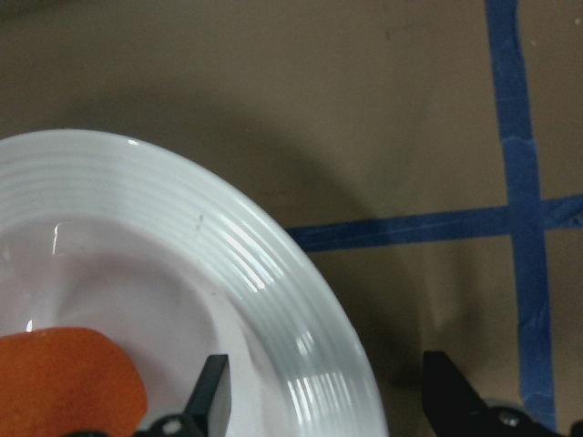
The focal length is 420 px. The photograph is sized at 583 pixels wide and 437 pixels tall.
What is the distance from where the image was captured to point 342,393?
5.23 inches

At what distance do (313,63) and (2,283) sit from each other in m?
0.153

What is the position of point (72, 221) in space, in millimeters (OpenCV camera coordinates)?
(-82, 1, 157)

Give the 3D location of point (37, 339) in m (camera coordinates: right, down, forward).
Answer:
(-0.091, 0.043, 0.150)

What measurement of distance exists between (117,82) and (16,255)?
8.0 cm

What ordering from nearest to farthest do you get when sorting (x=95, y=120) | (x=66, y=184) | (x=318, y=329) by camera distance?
(x=318, y=329)
(x=66, y=184)
(x=95, y=120)

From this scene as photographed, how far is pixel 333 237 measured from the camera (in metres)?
0.156

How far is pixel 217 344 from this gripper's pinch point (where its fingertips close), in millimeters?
42

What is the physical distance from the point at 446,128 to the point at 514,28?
3.7 centimetres

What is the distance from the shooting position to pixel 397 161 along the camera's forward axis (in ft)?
0.486

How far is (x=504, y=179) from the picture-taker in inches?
5.51

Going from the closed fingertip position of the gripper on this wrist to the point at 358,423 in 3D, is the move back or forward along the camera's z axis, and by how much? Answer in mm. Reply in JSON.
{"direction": "back", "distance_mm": 27}

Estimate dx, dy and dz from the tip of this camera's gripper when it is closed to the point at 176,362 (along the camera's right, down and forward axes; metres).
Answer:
(-0.059, 0.001, 0.012)

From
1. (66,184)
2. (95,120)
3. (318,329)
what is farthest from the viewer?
(95,120)

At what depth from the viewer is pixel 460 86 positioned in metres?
0.141

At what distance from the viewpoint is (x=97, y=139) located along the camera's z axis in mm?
143

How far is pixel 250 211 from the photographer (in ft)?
0.424

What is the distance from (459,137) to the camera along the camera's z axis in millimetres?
142

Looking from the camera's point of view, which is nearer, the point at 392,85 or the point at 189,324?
the point at 392,85

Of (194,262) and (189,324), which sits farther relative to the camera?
(189,324)

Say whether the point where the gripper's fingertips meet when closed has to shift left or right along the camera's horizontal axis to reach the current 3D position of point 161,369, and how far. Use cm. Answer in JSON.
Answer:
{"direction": "left", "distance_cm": 6.6}

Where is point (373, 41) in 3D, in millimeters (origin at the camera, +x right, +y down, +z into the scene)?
(27, -61, 146)

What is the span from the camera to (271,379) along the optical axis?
14.5 cm

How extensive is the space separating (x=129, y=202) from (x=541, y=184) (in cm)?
13.7

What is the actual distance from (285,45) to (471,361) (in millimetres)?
131

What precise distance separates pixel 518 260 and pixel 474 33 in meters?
0.077
